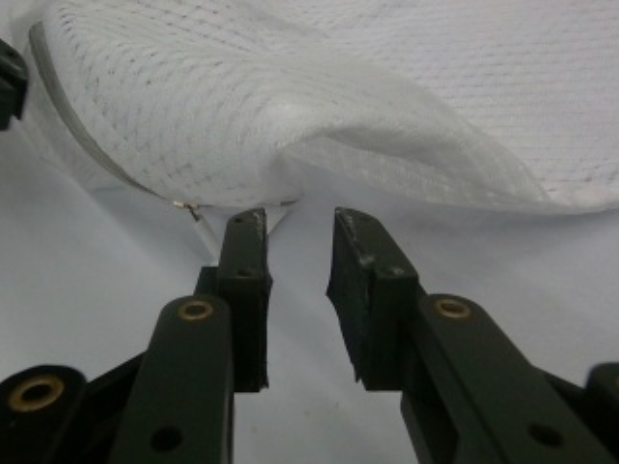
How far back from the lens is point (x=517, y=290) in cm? 15.3 cm
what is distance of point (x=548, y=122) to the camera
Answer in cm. 18.0 cm
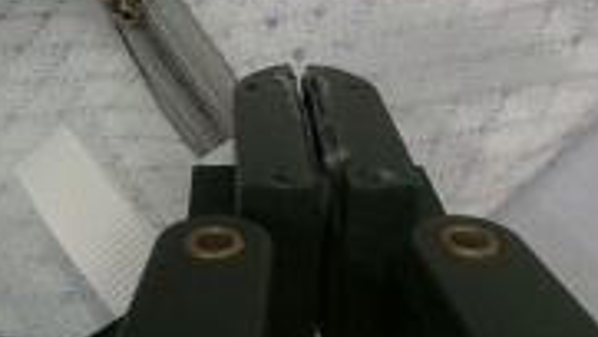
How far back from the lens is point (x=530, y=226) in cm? 11.2 cm
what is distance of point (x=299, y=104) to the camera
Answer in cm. 9.2 cm
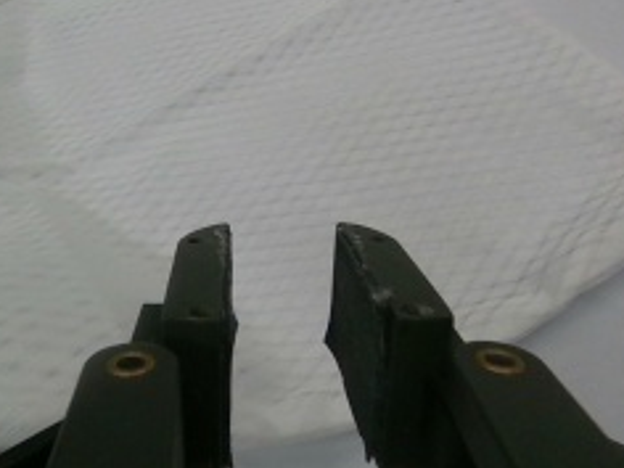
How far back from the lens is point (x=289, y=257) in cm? 19.2 cm
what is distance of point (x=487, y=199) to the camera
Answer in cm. 19.5 cm
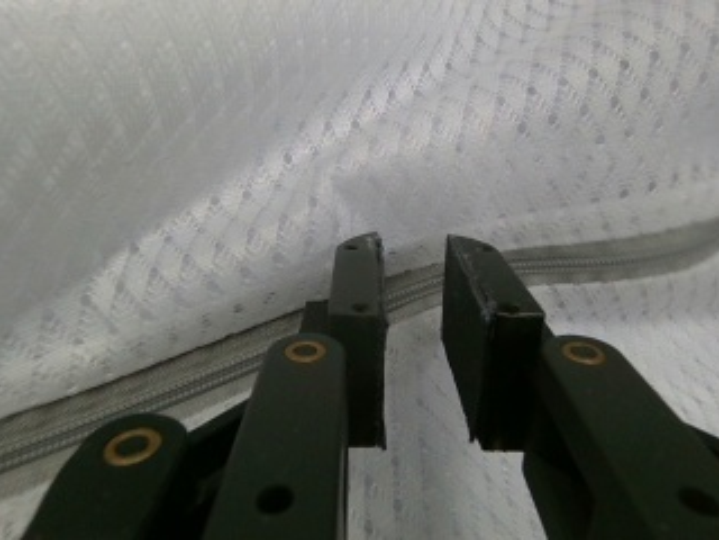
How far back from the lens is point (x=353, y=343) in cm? 8.0 cm
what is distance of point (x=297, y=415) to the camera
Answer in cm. 6.0 cm
